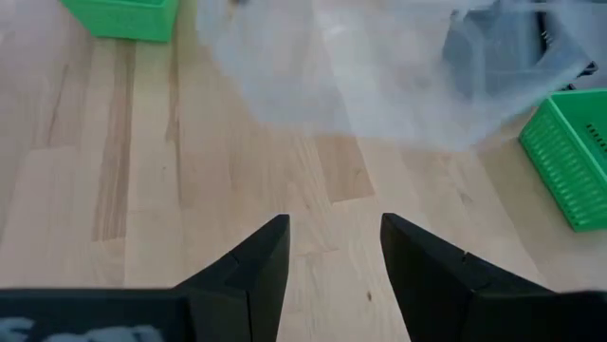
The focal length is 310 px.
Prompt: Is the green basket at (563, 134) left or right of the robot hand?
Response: Right, I think.

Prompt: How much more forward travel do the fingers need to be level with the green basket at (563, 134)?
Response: About 20.9cm, forward only.

